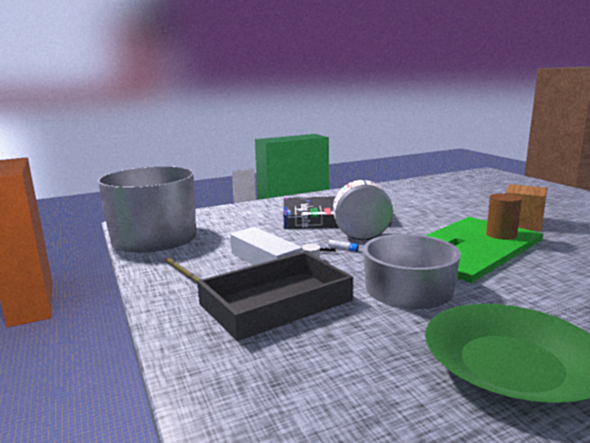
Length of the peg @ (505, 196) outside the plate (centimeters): 5.6 cm
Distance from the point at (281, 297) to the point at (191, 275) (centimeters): 16.0 cm
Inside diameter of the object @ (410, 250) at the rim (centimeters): 9.8 cm
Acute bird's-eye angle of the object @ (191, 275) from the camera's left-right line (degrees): 52 deg
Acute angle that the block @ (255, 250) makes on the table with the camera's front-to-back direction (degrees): 38 deg
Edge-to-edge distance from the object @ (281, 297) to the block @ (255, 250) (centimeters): 0.7 cm
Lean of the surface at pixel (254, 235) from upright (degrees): 90 deg
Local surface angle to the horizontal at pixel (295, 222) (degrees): 90 deg
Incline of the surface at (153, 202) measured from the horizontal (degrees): 89 deg
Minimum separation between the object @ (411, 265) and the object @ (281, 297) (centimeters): 2.0 cm
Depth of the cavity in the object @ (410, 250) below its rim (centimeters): 4.1 cm
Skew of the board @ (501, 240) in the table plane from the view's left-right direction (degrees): 42 deg
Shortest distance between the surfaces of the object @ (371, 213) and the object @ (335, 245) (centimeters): 2.5 cm
